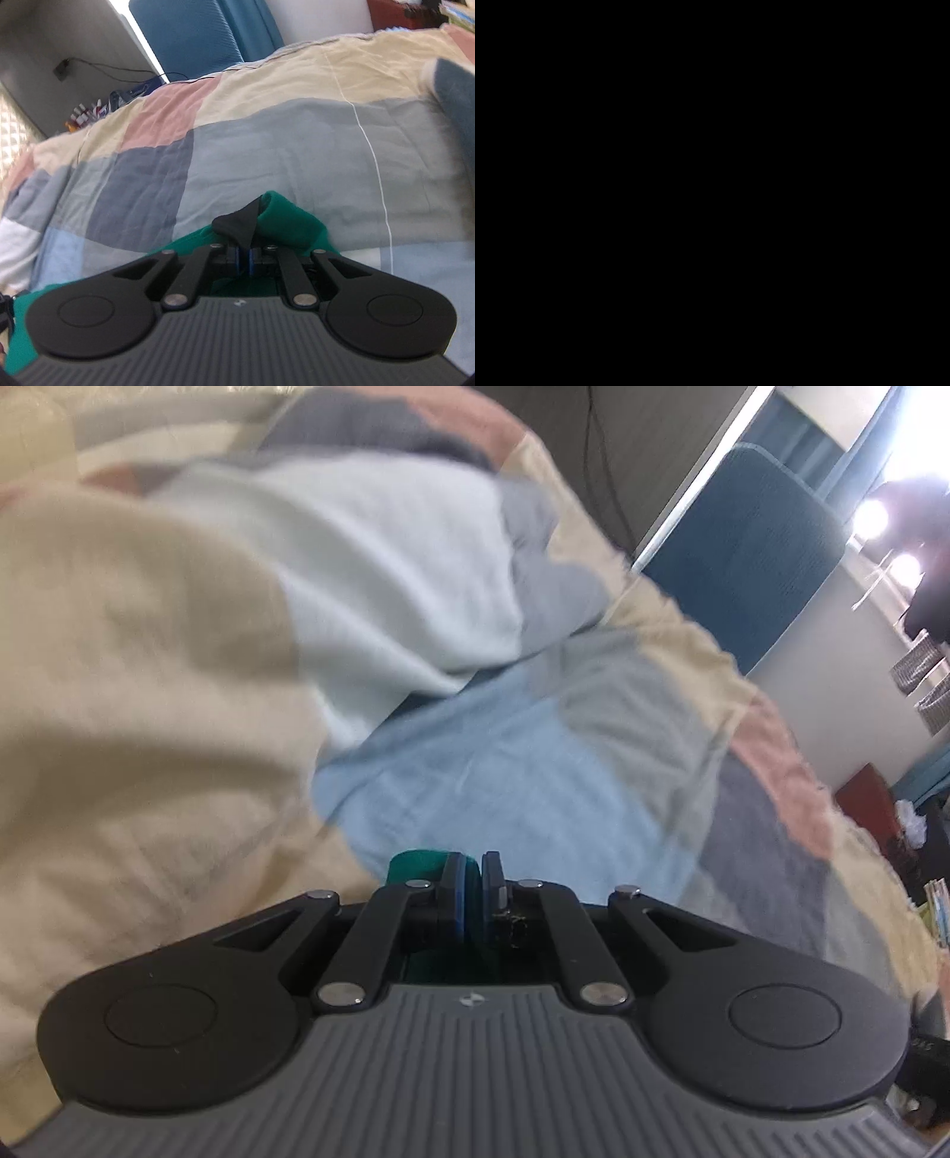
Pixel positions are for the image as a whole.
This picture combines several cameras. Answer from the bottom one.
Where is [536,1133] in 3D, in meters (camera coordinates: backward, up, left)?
(-0.035, -0.041, -0.007)

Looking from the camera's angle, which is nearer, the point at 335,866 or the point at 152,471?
the point at 152,471

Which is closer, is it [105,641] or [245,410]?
[105,641]

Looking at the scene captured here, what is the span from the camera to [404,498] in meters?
0.16

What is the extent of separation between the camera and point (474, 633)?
22.0cm

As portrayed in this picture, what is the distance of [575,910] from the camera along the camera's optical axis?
0.288 feet

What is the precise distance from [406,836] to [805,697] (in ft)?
7.00

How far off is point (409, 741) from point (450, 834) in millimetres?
53

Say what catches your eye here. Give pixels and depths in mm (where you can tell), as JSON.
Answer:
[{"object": "green garment", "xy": [416, 863]}, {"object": "bed", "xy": [506, 778], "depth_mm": 251}]

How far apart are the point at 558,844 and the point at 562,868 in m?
0.01

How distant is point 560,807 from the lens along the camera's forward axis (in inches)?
10.00

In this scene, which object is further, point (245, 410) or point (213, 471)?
point (245, 410)

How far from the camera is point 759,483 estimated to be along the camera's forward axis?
696 mm

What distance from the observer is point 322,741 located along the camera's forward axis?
15.6cm

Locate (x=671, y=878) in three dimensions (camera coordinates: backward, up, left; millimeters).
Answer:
(-257, -77, -128)

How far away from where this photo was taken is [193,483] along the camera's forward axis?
0.319 ft

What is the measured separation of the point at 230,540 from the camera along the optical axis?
105 millimetres

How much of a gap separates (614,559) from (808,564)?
0.71 m
